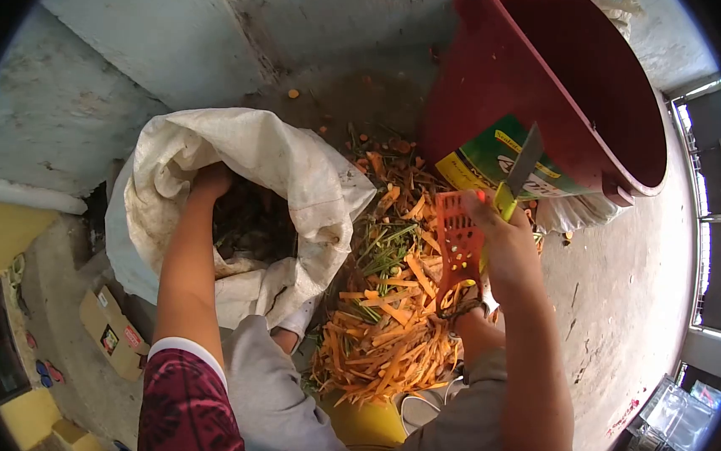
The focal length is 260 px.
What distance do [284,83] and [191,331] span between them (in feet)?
2.32

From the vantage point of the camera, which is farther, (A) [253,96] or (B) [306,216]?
(A) [253,96]

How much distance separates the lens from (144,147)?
0.24 meters

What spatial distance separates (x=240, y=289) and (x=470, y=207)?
38.6cm

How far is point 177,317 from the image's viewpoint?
20.2 centimetres

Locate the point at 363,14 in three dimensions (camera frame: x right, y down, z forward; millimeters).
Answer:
(11, -557, 517)

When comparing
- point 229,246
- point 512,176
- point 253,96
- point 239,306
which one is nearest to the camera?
point 512,176

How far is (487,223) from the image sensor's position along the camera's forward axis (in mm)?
184

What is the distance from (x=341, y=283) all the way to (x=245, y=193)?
12.50 inches

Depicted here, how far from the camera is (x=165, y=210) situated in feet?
1.14

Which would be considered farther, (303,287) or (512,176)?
(303,287)

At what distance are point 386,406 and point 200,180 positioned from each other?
0.64m

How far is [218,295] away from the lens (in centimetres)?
36.4

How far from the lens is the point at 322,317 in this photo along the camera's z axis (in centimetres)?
62.0

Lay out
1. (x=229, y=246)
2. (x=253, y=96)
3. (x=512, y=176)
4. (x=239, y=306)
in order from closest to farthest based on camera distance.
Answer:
(x=512, y=176) → (x=239, y=306) → (x=229, y=246) → (x=253, y=96)

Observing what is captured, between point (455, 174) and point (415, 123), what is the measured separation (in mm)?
225

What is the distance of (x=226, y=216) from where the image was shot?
0.56 meters

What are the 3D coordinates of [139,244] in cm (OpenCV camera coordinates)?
(-31.5, 2.4, 27.0)

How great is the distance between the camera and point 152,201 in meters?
0.30

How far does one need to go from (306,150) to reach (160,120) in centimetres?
19.7

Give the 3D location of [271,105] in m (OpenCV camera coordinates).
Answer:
(-0.257, -0.353, 0.669)

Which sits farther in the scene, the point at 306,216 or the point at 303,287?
the point at 303,287

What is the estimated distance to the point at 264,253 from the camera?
619 millimetres
